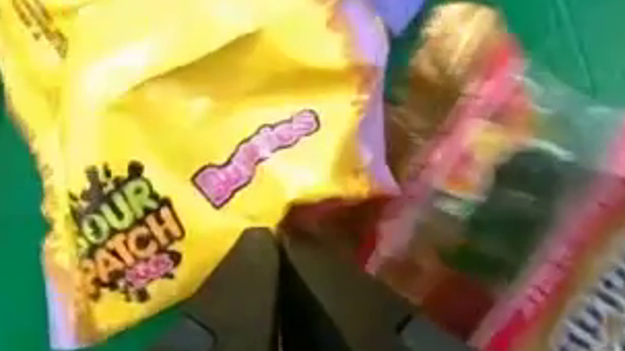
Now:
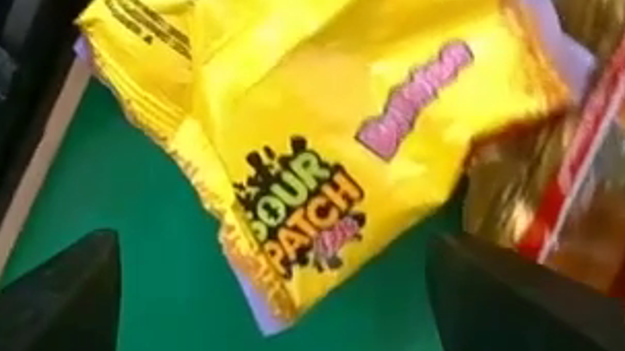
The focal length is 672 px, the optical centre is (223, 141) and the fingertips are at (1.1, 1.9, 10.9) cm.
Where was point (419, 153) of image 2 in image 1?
[247, 208]
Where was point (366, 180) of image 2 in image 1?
[190, 222]
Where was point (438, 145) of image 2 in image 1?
[265, 204]
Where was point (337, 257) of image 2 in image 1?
[146, 290]
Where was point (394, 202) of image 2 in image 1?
[210, 249]
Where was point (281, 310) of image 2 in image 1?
[79, 329]
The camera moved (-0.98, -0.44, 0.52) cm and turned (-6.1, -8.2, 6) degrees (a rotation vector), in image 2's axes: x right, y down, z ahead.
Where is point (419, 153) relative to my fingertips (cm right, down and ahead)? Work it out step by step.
Match in image 1: (247, 208)
Lens distortion: small
With the camera's turn undone = (247, 208) rotated by (6.1, 8.2, -6) degrees = (347, 129)
Shift in x = 347 - 419 = -72 px
Pixels from centre = 347 - 223 = 124 px
Depth = (focal length · move right - pixels from centre · move ahead) / shift = (672 · (-0.98) - 124 · 0.52) / (-72) = (-658.56 - 64.48) / (-72) = -723.04 / (-72) = 10.0 cm
Right of the camera = (x - centre x) · depth / focal length = (419 - 223) · 10.0 / 672 = 2.9 cm
Down from the camera = (y - centre y) · depth / focal length = (153 - 141) · 10.0 / 672 = 0.2 cm
From the fingertips = (right, down, depth) - fingertips = (2.9, 0.2, 10.0) - (1.1, 1.9, 10.9) = (1.8, -1.7, -0.9) cm
If I closed now, would that point be between the fingertips? no
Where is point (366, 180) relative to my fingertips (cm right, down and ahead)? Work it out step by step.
Match in image 1: (190, 222)
Lens distortion: small
With the camera's turn undone = (190, 222) rotated by (6.1, 8.2, -6) degrees = (291, 148)
Shift in x = 291 - 366 = -75 px
Pixels from centre = 291 - 223 = 68 px
Depth = (focal length · move right - pixels from centre · move ahead) / shift = (672 · (-0.98) - 68 · 0.52) / (-75) = (-658.56 - 35.36) / (-75) = -693.92 / (-75) = 9.3 cm
Right of the camera = (x - centre x) · depth / focal length = (366 - 223) · 9.3 / 672 = 2.0 cm
Down from the camera = (y - centre y) · depth / focal length = (180 - 141) · 9.3 / 672 = 0.5 cm
From the fingertips = (right, down, depth) - fingertips = (2.0, 0.5, 9.3) - (1.1, 1.9, 10.9) = (0.9, -1.4, -1.6) cm
If I closed now, would that point be between the fingertips? no
